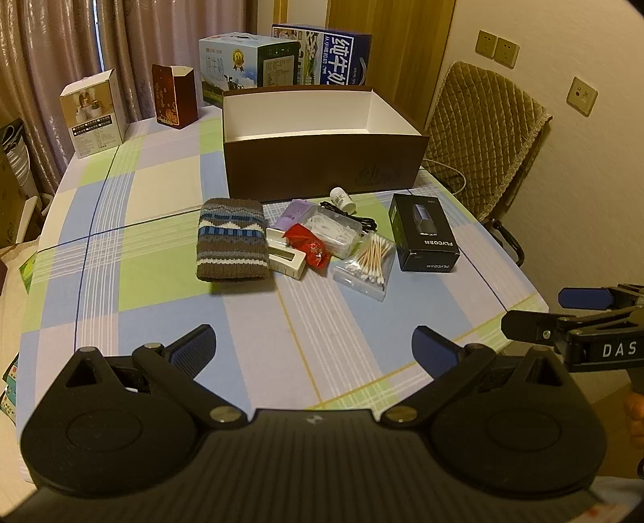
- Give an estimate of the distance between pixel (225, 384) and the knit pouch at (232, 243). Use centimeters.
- 16cm
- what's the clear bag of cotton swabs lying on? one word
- table
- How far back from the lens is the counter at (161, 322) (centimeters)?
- 33cm
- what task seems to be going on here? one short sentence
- A gripper seems about to pack the small items into the open box.
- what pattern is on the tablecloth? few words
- pastel plaid checks
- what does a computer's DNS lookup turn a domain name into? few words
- an IP address
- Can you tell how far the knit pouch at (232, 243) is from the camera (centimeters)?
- 35cm
